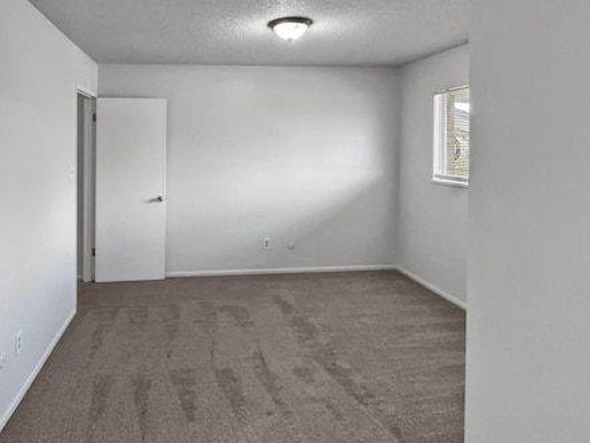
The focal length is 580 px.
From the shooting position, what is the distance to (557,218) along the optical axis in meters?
1.42

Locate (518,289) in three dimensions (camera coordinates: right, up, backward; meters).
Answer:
(0.58, -0.18, -1.58)

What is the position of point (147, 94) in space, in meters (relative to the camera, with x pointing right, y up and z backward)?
(-1.60, 1.38, -6.25)

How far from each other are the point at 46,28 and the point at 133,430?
8.91 feet

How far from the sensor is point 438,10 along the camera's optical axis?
399 centimetres

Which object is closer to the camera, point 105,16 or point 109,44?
point 105,16

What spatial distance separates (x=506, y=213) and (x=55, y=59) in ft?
11.9

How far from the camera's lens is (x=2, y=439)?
273 cm

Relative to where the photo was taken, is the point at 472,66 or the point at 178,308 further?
the point at 178,308

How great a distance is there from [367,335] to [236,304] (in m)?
1.38

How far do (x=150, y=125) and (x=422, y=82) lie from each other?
2.90 meters

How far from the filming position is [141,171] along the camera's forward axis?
6.14 m

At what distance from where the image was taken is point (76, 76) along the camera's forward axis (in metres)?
4.93

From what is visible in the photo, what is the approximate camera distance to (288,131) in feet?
21.9

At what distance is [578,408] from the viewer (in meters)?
1.34

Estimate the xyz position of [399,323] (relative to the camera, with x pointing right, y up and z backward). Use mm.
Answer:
(855, -843, -4893)

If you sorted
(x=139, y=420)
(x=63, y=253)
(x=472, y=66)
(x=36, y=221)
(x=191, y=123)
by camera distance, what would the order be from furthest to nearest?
(x=191, y=123) → (x=63, y=253) → (x=36, y=221) → (x=139, y=420) → (x=472, y=66)

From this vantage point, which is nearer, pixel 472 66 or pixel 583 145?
pixel 583 145

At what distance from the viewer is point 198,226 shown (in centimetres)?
652

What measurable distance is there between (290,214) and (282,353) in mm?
2866

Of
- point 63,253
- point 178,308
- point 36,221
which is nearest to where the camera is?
point 36,221

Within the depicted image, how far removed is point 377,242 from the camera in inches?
277

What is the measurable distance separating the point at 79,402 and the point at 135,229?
319 cm
